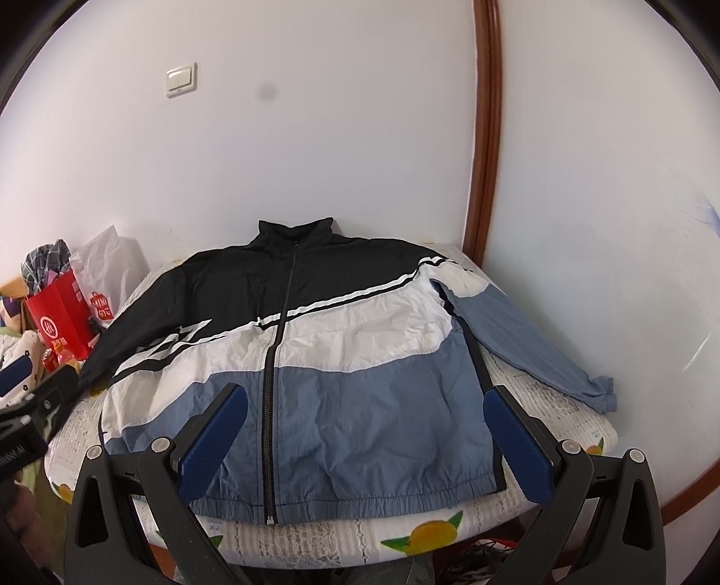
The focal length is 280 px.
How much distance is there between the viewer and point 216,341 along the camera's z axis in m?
0.389

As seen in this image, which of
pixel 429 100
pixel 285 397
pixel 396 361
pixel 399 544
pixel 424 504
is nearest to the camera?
pixel 399 544

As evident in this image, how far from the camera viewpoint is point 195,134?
510 mm

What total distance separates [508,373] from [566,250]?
30.6 cm

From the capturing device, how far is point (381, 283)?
22.52 inches

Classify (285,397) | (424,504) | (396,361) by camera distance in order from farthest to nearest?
(396,361) → (285,397) → (424,504)

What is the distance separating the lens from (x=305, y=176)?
64.0 centimetres

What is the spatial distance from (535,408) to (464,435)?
132 millimetres

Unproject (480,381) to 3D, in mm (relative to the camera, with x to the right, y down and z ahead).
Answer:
(148, 97, 331)

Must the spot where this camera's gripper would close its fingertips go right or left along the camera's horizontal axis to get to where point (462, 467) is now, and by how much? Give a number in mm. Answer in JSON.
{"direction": "right", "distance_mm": 102}

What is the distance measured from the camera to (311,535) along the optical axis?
196mm

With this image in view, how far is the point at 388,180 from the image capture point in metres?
0.682

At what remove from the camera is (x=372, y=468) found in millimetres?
246

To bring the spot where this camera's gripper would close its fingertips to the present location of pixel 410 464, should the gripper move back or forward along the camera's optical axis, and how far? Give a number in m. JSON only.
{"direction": "forward", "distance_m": 0.124}

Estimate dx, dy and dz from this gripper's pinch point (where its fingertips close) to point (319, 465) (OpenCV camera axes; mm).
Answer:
(-49, 124, 119)

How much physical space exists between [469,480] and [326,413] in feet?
0.574

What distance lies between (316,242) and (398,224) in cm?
23.9

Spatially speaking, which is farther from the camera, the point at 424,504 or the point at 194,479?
the point at 424,504

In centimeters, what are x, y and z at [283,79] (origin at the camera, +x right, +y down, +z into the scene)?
(-20.1, -55.0, 48.3)

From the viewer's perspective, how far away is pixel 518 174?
22.03 inches

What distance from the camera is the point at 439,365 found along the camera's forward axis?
1.258ft

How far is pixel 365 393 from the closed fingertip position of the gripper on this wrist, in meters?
0.214

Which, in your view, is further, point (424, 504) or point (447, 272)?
point (447, 272)

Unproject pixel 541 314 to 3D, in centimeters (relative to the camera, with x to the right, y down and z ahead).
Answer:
(41.3, 1.8, 56.5)

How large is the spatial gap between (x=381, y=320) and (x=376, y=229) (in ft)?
1.211

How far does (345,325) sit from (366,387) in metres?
0.144

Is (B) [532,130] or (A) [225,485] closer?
(A) [225,485]
